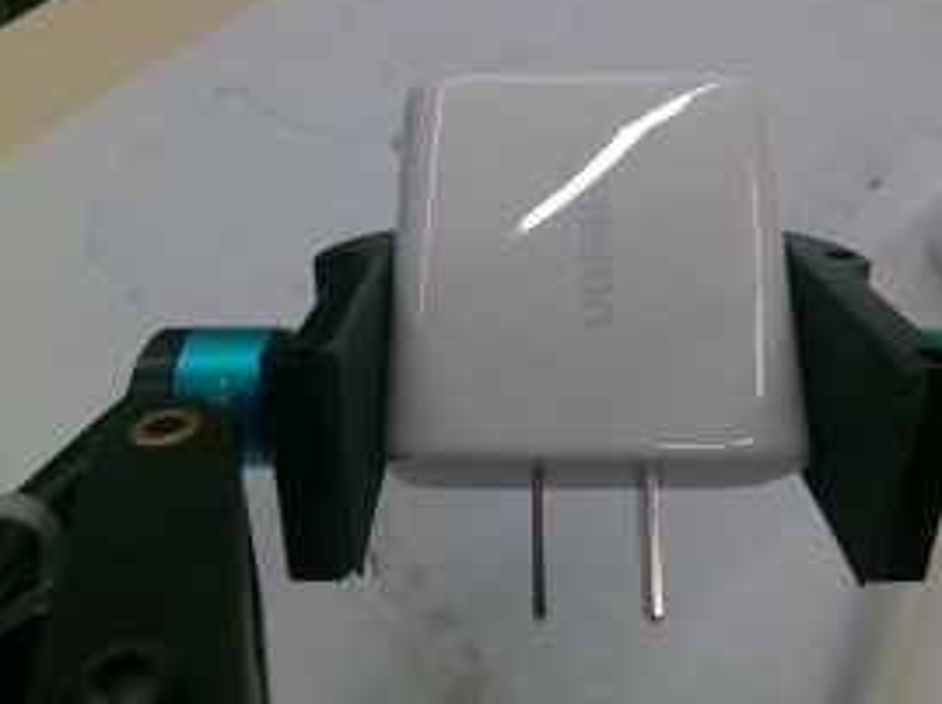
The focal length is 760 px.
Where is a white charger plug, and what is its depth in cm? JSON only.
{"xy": [593, 359], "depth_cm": 9.5}
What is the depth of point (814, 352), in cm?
9.3
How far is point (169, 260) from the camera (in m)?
0.238
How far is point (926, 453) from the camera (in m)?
0.075
